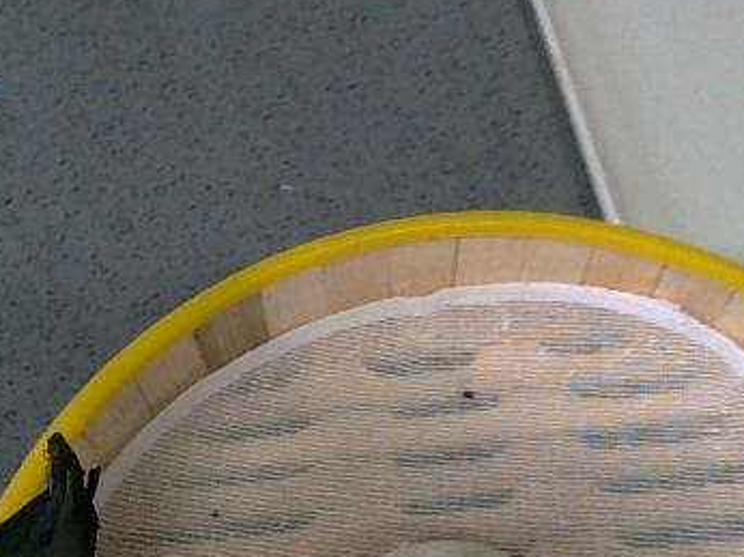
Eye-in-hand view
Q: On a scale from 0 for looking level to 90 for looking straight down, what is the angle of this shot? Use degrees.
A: 51 degrees
